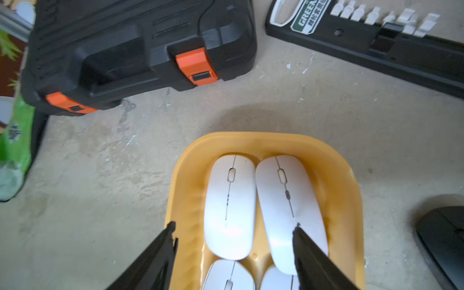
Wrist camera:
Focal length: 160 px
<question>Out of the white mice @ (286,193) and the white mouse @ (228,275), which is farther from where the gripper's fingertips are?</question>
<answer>the white mouse</answer>
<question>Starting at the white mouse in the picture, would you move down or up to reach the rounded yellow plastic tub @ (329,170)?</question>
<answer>up</answer>
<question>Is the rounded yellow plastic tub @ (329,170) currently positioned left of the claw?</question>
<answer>nope</answer>
